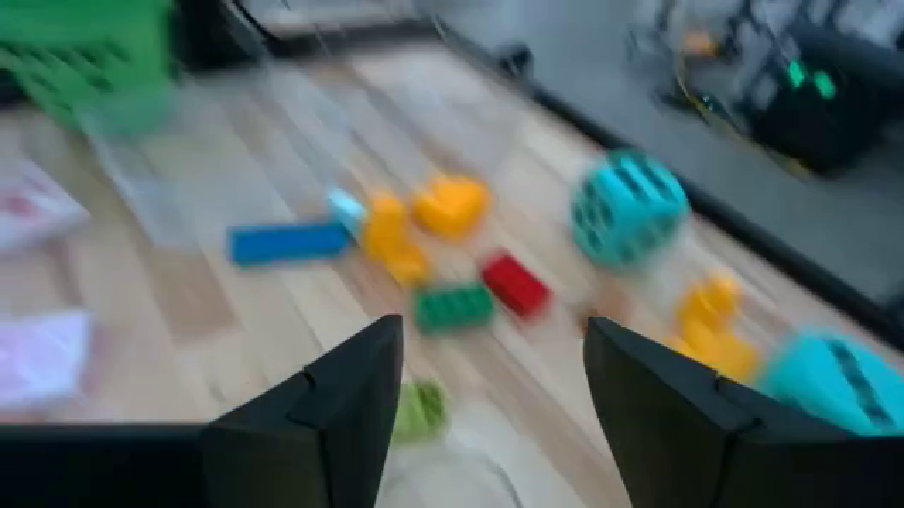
Operator: gripper to the blue brick at (287, 242): go left or go right? Answer in JSON.
Robot: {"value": "left"}
Operator: What's the along-axis gap between the gripper tips and the cyan die at (629, 199)? I need it in inches. Answer in JSON.
Robot: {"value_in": 12.2}
Operator: How much more forward travel do the fingers need to be level with the blue brick at (287, 242)? I need it in inches. Answer in JSON.
Robot: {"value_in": 11.5}
Operator: Compute the lateral displacement of the green brick at (454, 308) from the center of the fingertips. I need it in inches. Answer in JSON. Use signs: + is right.
Robot: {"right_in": -0.3}
Operator: The cyan die at (629, 199) is on the left or the right of the end effector? Answer in JSON.
Robot: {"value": "right"}
